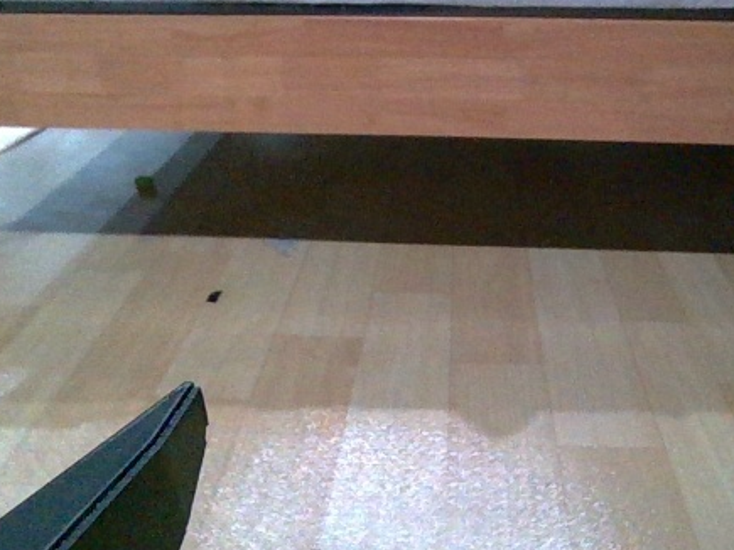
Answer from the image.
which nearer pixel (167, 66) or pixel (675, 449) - Pixel (675, 449).
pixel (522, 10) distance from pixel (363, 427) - 59.8 cm.
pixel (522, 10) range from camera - 89.9 cm.
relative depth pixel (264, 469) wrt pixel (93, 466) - 71.9 cm.
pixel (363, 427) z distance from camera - 85.1 cm.
